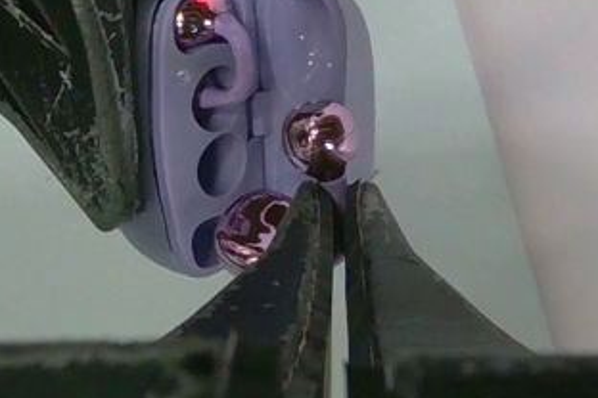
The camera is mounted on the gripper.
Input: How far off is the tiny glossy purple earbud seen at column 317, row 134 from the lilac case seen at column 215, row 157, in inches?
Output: 1.2 in
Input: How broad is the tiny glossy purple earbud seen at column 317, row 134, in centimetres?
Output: 1.2 cm
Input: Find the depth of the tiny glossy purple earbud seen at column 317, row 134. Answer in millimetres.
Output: 140 mm
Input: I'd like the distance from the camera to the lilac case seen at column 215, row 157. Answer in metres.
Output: 0.161 m
